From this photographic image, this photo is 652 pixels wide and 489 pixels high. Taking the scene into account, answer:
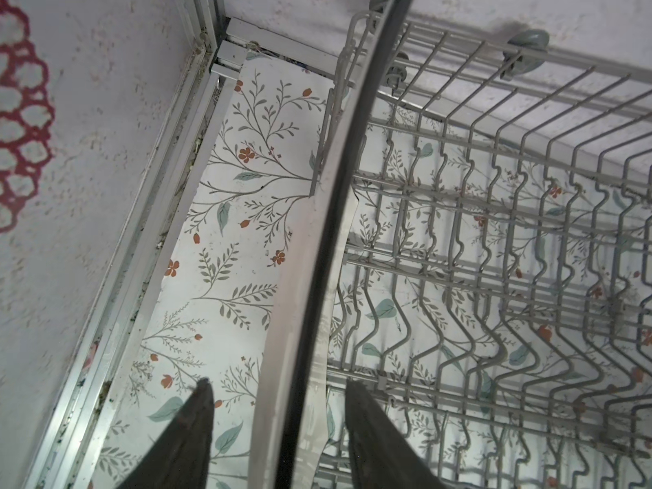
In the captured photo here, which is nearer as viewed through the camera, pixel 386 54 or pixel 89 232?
pixel 386 54

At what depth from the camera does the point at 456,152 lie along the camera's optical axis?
32.3 centimetres

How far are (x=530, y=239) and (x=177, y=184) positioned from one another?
384mm

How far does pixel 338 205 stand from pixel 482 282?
0.295m

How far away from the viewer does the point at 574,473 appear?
31.4cm

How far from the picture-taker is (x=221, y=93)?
0.288m

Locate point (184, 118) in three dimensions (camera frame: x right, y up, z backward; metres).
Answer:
(-0.164, 0.137, -0.294)

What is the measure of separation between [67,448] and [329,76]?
0.470 meters

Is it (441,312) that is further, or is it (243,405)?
(441,312)

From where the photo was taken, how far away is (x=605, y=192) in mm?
353

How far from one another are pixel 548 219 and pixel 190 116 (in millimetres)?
408

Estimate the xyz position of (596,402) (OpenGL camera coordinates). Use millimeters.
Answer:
(269, -150, -328)

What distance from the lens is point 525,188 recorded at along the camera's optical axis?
336 mm

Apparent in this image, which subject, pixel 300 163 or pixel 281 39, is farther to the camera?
pixel 281 39

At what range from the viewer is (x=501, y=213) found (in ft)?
1.071

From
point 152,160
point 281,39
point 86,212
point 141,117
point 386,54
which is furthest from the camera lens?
point 281,39

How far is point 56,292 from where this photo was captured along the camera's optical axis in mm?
215

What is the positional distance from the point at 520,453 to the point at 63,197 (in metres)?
0.474

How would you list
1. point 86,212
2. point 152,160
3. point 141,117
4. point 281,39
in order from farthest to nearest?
1. point 281,39
2. point 152,160
3. point 141,117
4. point 86,212

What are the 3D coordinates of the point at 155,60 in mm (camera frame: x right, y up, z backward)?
(-175, 177, -254)

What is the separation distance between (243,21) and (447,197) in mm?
301

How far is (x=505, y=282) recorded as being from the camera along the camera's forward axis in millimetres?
312

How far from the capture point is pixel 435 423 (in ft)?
0.949
